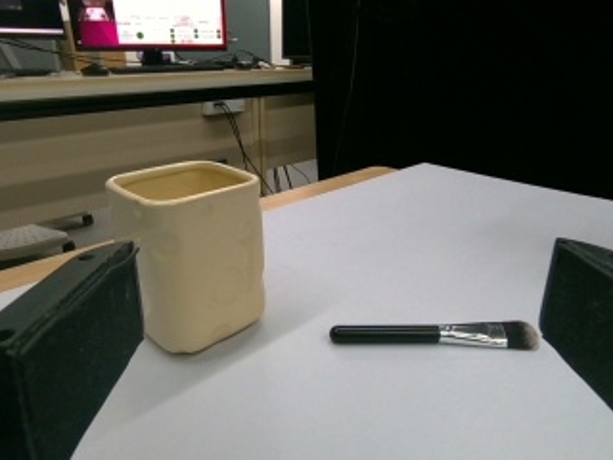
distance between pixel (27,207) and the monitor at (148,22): 0.90m
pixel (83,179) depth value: 1.36m
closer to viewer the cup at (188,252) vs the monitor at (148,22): the cup
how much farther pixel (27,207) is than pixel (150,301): 1.01m
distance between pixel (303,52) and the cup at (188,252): 2.53m
